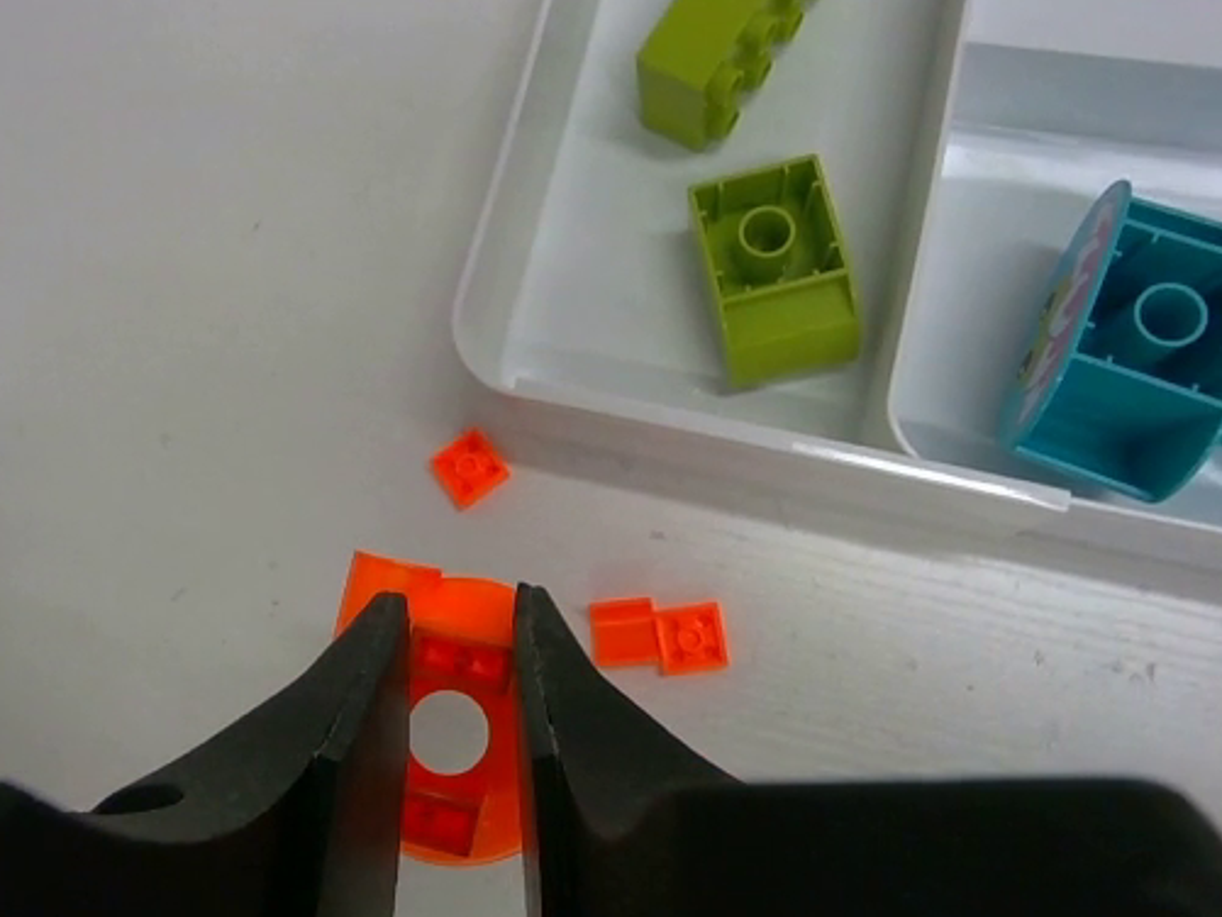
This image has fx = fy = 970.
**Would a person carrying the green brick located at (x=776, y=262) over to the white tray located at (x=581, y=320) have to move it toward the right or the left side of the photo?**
left

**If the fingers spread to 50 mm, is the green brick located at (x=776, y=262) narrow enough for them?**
yep

